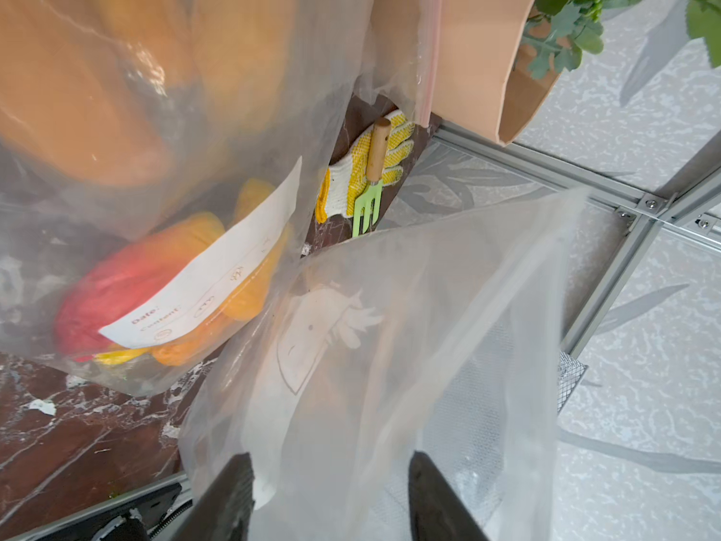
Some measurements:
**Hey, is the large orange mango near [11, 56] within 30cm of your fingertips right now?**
yes

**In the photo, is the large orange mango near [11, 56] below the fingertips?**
no

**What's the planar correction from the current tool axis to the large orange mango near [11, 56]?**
left by 11.9cm, then up by 10.5cm

